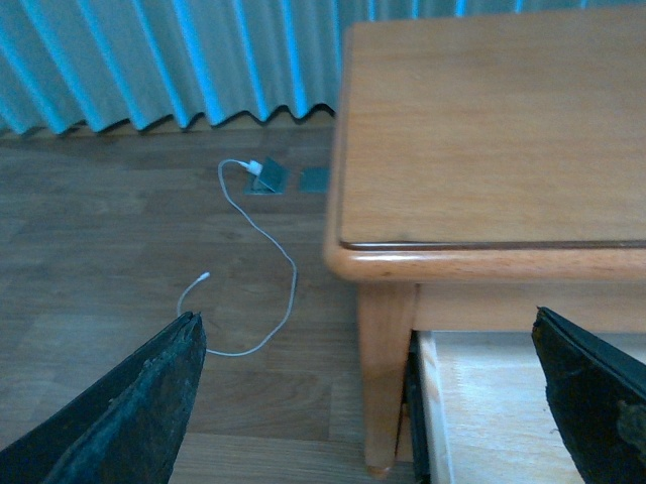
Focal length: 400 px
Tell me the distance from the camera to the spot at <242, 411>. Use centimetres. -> 71 cm, roughly.
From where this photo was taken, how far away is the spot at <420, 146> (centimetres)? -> Somewhere near 31 cm.
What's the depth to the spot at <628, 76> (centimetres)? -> 37 cm.
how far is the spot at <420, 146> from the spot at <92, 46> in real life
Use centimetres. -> About 139 cm apart.
